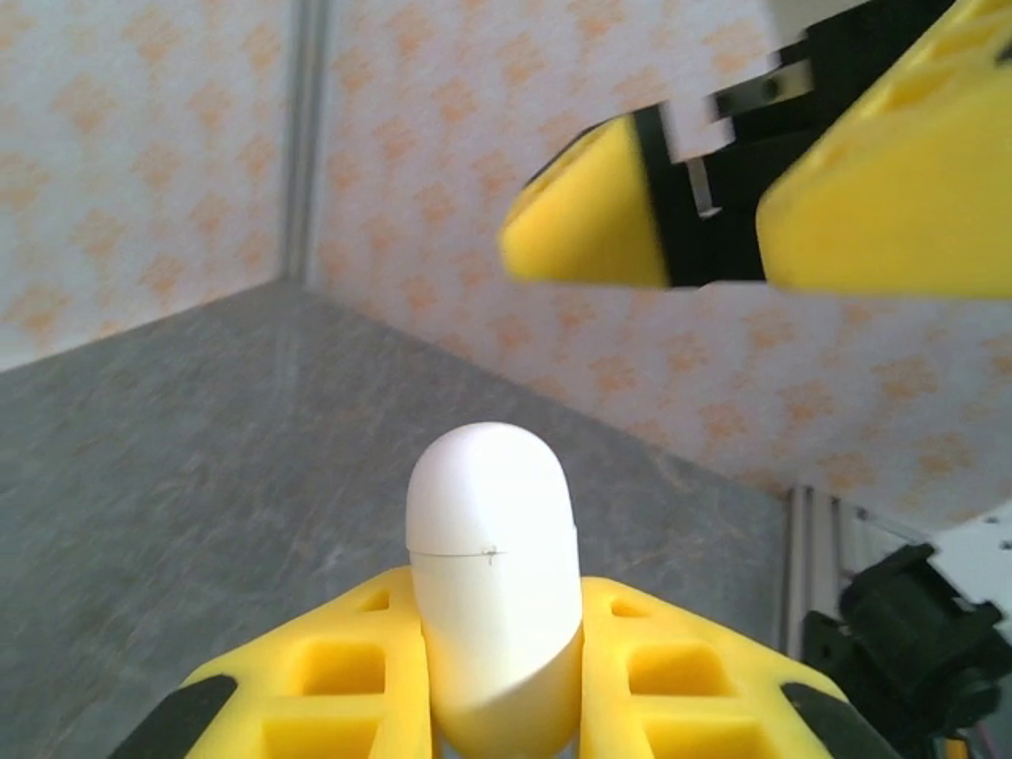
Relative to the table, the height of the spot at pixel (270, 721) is 31.6 cm.
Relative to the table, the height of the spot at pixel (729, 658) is 32.3 cm.
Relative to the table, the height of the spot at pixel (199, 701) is 31.4 cm.
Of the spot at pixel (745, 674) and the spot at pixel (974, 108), the spot at pixel (974, 108) is higher.
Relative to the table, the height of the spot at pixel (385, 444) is 0.0 cm.
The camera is 37.5 cm above the table.
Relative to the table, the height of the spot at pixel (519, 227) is 32.5 cm.
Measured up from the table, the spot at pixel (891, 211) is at 36.5 cm.
